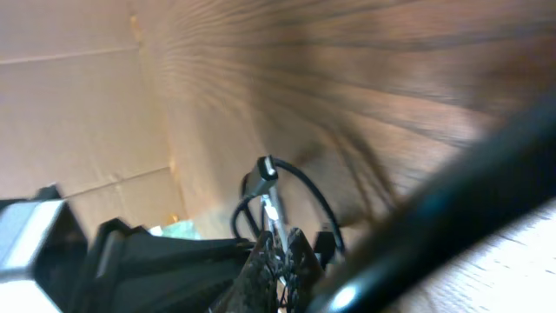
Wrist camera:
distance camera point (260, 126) It's about 0.251 m away.
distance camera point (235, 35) It's about 0.242 m away.
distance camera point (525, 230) It's about 0.091 m away.
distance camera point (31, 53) It's about 0.715 m away.
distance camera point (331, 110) It's about 0.160 m away.
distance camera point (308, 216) It's about 0.219 m away.
